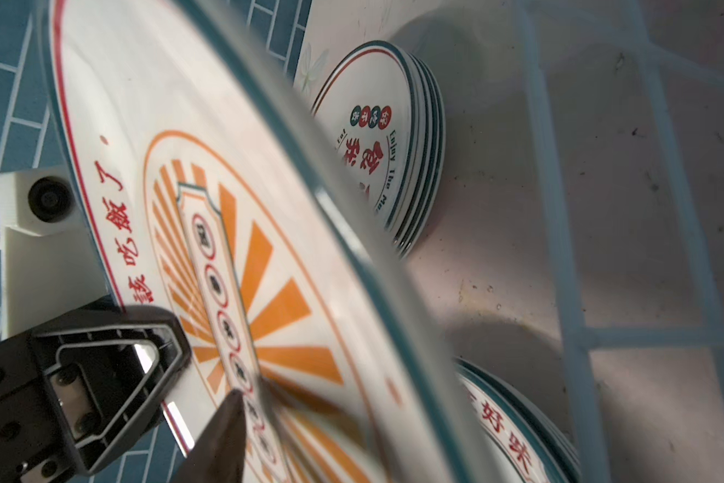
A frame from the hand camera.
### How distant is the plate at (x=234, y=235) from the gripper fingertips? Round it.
5 cm

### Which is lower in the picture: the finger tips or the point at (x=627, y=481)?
the point at (x=627, y=481)

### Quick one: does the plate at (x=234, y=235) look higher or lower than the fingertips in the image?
higher

